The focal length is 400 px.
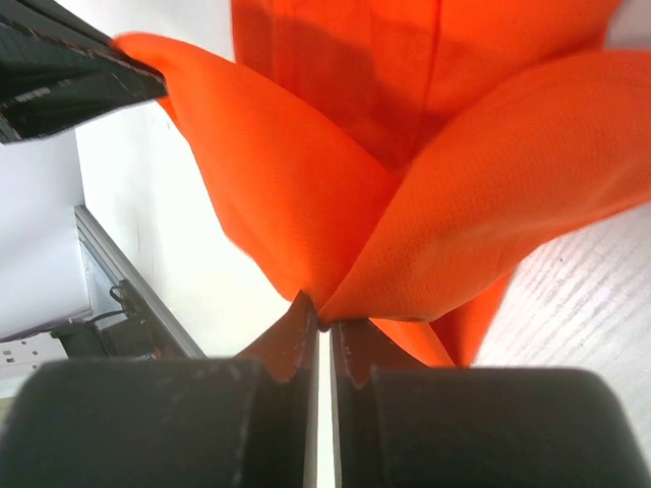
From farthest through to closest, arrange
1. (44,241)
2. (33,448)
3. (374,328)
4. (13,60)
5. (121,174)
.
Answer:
(44,241)
(121,174)
(13,60)
(374,328)
(33,448)

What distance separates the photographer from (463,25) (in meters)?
0.166

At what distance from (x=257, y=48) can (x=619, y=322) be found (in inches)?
10.17

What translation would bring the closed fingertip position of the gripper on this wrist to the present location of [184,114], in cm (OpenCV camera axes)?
(-7.2, -7.9, 4.8)

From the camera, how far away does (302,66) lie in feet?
0.793

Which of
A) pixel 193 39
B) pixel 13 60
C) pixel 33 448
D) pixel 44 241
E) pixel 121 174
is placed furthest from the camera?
pixel 44 241

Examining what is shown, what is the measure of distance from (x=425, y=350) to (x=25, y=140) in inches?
9.27

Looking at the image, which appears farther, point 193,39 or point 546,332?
point 193,39

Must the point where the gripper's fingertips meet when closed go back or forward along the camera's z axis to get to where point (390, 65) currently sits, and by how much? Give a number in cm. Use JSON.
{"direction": "forward", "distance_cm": 4.8}

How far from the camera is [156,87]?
0.721ft

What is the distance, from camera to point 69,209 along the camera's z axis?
0.746m

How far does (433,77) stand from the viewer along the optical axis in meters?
0.183

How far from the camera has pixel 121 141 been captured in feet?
1.647

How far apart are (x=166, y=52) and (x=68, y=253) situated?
76.2cm

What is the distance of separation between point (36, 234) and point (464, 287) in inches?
32.75

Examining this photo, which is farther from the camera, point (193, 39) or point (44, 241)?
point (44, 241)

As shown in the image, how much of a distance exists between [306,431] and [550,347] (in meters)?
0.177

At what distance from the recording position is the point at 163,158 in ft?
1.423

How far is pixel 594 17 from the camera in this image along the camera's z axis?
0.143 metres

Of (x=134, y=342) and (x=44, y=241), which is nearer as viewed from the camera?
(x=134, y=342)

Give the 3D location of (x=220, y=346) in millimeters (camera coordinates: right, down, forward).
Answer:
(-133, 132, 471)

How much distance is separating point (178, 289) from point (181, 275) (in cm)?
3.1

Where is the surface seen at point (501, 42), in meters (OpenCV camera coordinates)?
(0.068, -0.077, 0.158)

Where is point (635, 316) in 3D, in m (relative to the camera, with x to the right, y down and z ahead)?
(0.132, 0.036, 0.170)

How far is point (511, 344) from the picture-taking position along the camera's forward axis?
0.211 m

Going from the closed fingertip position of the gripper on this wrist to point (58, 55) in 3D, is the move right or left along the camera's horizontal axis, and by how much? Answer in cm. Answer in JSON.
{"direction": "left", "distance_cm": 12.8}

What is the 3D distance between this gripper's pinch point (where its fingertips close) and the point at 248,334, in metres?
0.290
